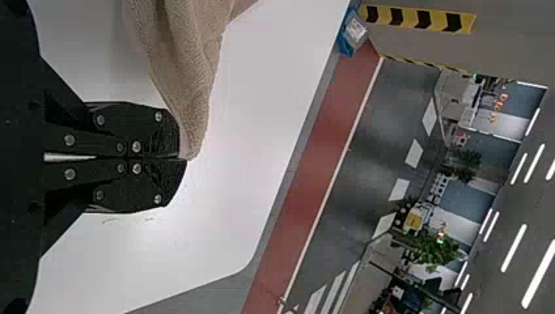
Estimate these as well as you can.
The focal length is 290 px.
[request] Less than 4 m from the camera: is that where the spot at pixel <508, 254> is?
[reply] no
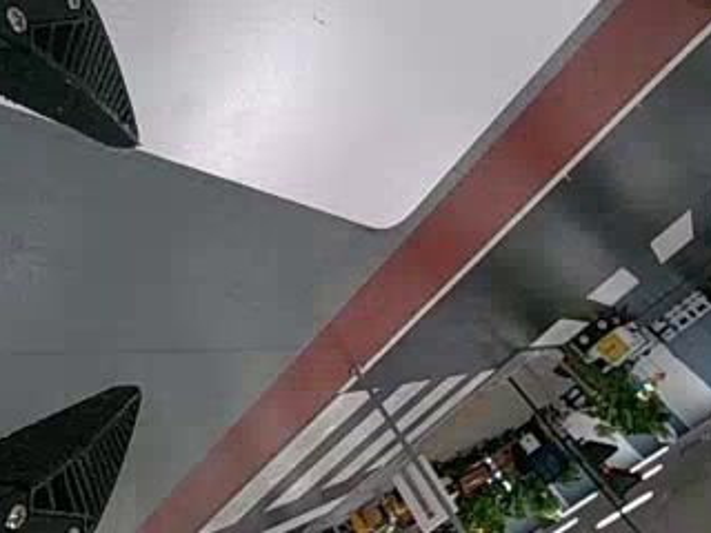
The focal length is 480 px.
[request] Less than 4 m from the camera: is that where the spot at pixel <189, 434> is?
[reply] yes
